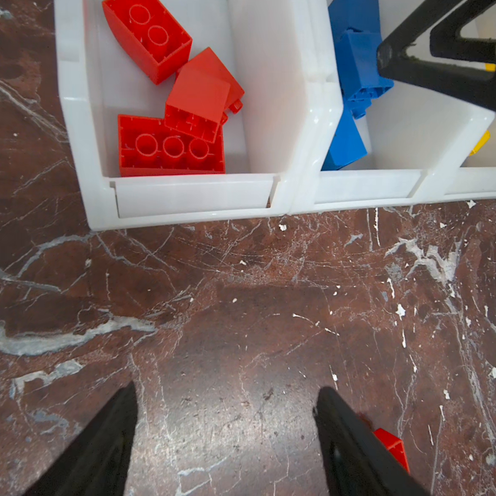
Input: What move do the gripper fingers need, in their own frame, to reach the red-lego bin near (147, 31), in centimeters?
Output: left: 4.9, up: 11.9, forward: 15.5
Input: Teleop check: in the wrist view, should I jog up or down to line up with the red lego near (198, 98), and how far, in centimeters?
Output: up: 8.3
Input: Must the jaws be moved left so they line up with the red lego near (198, 98)?
Output: Yes
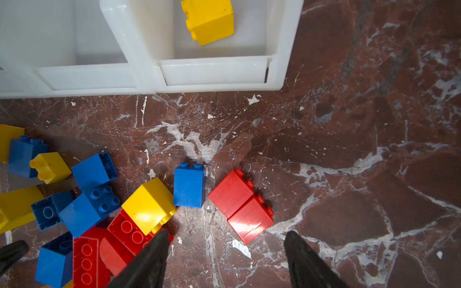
Input: What move do the gripper fingers need, in their own frame, to reach the yellow lego near (210, 14), in centimeters?
Output: left: 1.5, up: 11.9, forward: 11.1
Input: Must the jaws be moved left so they line up with the yellow brick near (48, 163)?
Output: Yes
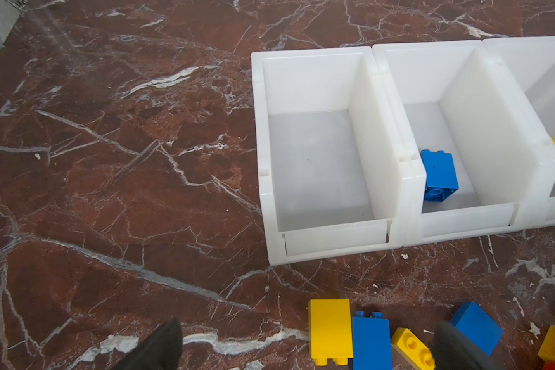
Input: What move do the gripper fingers need, in their own frame, to reach the blue brick near (370, 362), in centimeters?
Output: right: 5.2, down: 12.1, forward: 6.5
Input: Must the jaws be moved left so they line up with the yellow brick near (331, 339)?
Output: No
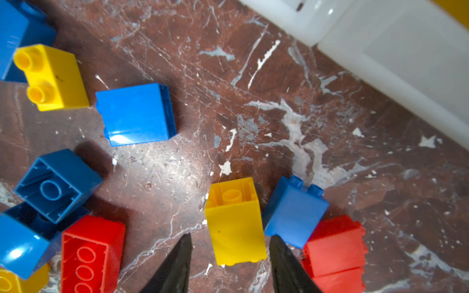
Input: What move do the gripper fingers need, in their own frame, to reach the blue brick near (297, 206), in centimeters?
Output: right: 4.5, up: 0.4, forward: 2.1
